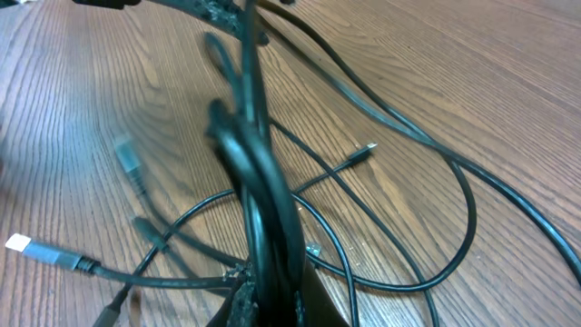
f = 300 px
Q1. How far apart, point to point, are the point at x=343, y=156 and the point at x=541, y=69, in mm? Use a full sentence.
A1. Between the point at x=343, y=156 and the point at x=541, y=69, the distance is 265 mm.

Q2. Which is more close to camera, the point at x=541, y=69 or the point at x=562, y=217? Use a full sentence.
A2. Of the point at x=562, y=217 and the point at x=541, y=69, the one nearer the lens is the point at x=562, y=217.

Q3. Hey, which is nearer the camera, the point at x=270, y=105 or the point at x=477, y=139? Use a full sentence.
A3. In the depth comparison of the point at x=270, y=105 and the point at x=477, y=139, the closer one is the point at x=477, y=139.

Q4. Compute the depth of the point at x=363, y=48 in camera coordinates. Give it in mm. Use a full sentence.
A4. The point at x=363, y=48 has a depth from the camera of 393 mm.

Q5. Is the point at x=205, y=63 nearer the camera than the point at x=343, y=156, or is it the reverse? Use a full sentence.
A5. From the camera's viewpoint, the closer of the point at x=205, y=63 and the point at x=343, y=156 is the point at x=343, y=156.

